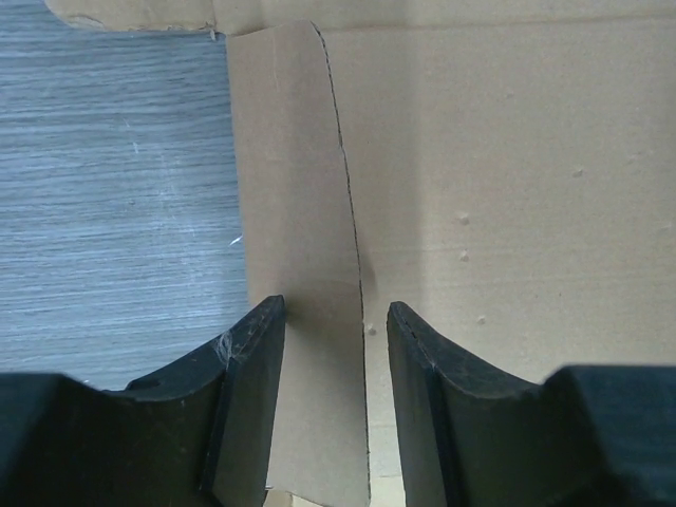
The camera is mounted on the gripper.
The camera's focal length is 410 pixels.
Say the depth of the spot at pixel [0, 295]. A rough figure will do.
~19 cm.

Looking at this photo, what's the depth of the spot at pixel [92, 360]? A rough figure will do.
~21 cm.

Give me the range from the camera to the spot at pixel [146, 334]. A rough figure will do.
~21 cm.

